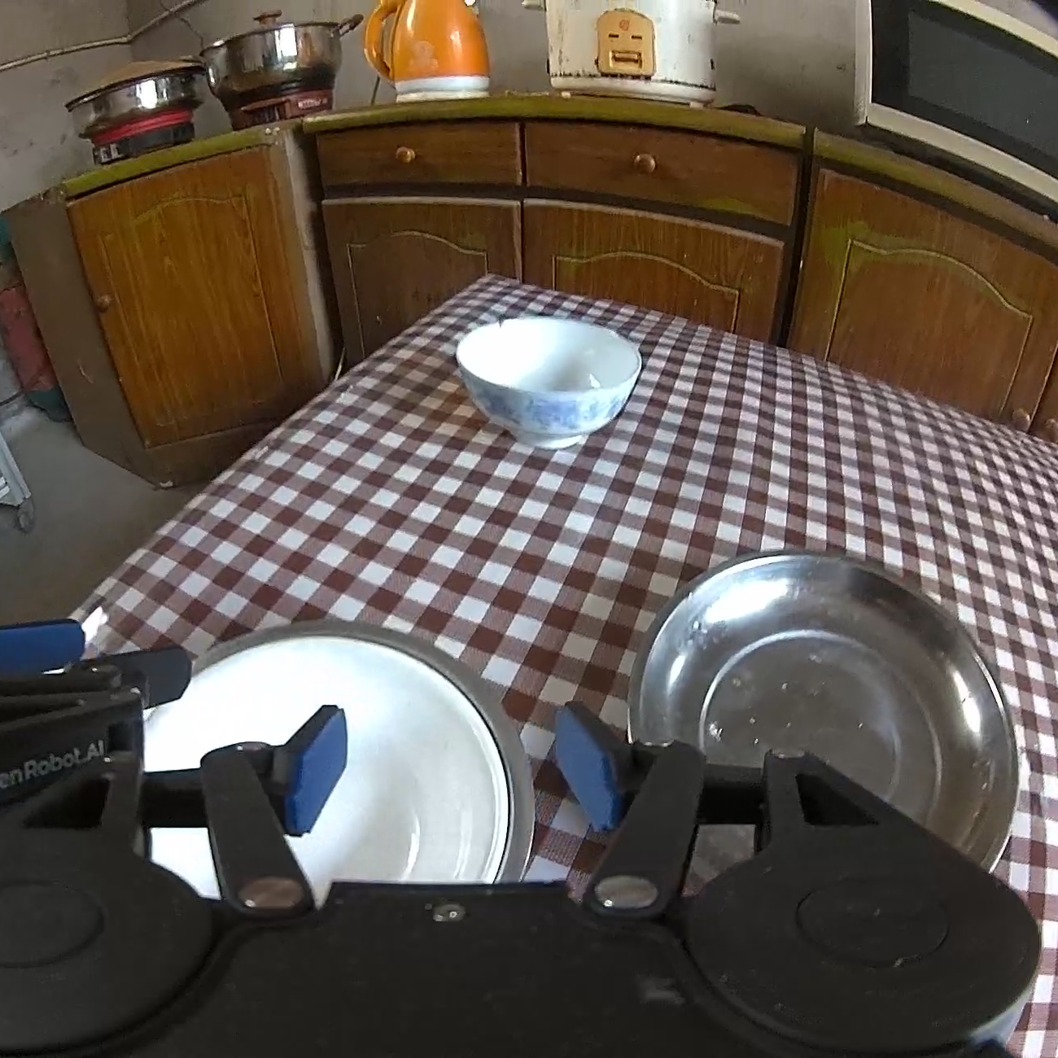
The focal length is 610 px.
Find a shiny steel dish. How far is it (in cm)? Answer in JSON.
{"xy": [787, 652], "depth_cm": 28.3}
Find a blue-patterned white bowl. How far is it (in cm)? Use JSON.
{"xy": [502, 361], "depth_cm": 43.7}
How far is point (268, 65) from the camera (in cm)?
81.0
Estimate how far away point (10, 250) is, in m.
1.19
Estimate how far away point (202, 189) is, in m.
0.80
